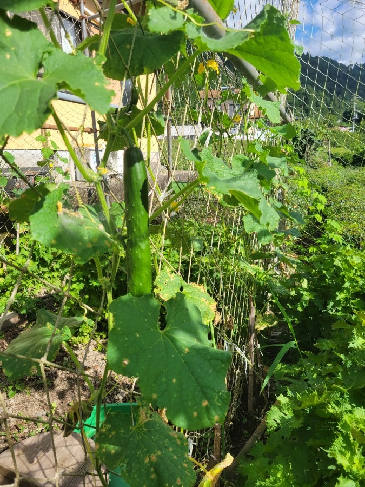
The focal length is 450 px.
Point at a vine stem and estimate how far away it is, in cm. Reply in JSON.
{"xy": [163, 90], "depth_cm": 72.8}
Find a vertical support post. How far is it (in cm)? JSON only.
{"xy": [251, 355], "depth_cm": 168.3}
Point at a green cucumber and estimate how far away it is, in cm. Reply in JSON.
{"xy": [137, 223], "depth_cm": 73.3}
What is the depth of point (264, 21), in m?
0.671
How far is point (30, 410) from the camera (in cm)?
169.8
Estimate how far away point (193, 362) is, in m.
0.738
